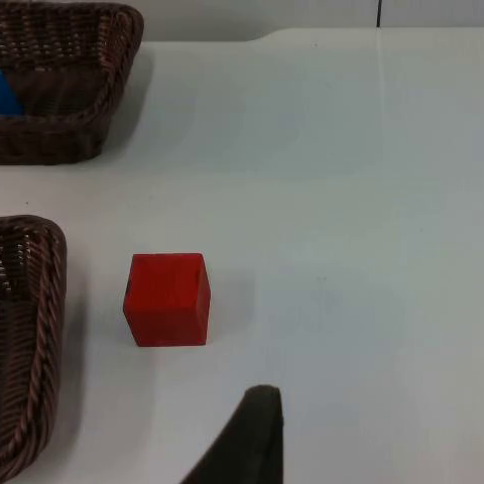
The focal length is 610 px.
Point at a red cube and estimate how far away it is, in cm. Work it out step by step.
Pixel: (167, 298)
Opposite edges: (166, 253), (166, 346)
Size in pixels = 346 − 253 = 93 px
Actual size ≈ 6.7 cm
Distance = focal length × actual size ÷ size in pixels = 610 × 6.7 ÷ 93 = 43.9 cm
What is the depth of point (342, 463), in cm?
38.5
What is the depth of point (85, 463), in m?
0.388
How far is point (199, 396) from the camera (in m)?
0.416
